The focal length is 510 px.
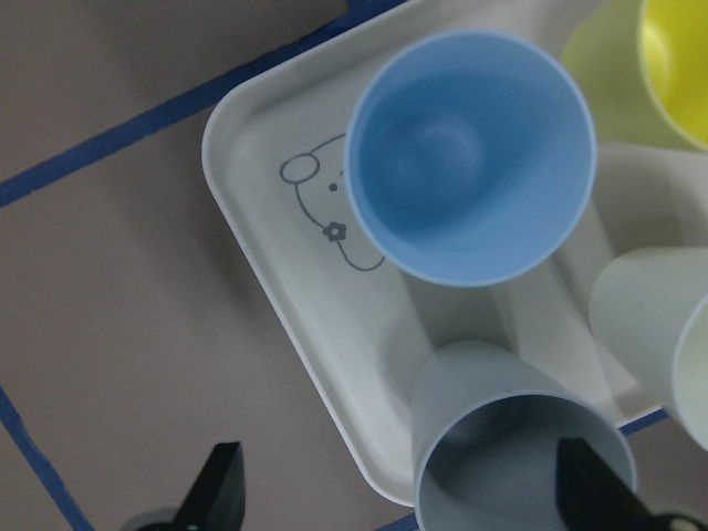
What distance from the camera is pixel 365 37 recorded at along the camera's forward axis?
217 mm

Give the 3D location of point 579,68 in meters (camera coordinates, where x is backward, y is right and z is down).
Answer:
(-0.191, 0.083, -0.075)

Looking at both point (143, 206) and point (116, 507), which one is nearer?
point (143, 206)

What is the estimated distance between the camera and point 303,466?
0.25 m

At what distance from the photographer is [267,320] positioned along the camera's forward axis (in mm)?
239

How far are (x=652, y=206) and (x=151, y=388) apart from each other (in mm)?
248

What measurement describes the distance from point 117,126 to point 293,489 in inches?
7.45

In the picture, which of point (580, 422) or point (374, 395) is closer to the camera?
point (580, 422)

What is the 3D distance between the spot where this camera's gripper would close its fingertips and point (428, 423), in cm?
2.3

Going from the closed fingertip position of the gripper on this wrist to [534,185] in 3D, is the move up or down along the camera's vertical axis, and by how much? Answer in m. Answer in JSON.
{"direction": "up", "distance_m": 0.085}

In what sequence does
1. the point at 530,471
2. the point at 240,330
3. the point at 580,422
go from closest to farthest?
1. the point at 580,422
2. the point at 530,471
3. the point at 240,330

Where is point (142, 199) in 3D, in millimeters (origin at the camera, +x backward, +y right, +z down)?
(-228, -95, -30)

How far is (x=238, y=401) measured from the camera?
24.6 cm

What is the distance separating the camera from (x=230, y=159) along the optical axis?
22.3 centimetres

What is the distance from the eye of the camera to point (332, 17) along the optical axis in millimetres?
219

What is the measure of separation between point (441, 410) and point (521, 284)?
8.9cm

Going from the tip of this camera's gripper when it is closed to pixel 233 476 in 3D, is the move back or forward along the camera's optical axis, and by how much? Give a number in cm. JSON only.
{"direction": "back", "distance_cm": 2.5}

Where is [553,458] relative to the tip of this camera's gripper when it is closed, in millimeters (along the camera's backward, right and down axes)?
(-47, 67, 20)

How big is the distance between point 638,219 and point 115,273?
0.788 ft

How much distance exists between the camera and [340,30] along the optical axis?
22.0cm

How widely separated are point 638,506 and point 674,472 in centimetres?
19.7

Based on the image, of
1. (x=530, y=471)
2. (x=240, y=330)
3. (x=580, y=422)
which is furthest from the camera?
(x=240, y=330)

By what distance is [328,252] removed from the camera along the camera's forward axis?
23.2 centimetres

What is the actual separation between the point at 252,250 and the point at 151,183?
5.4cm

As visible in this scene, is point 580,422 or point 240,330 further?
point 240,330

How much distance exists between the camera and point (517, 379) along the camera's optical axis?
178 millimetres

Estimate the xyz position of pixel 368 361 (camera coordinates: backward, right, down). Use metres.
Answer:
(-0.243, 0.006, 0.044)
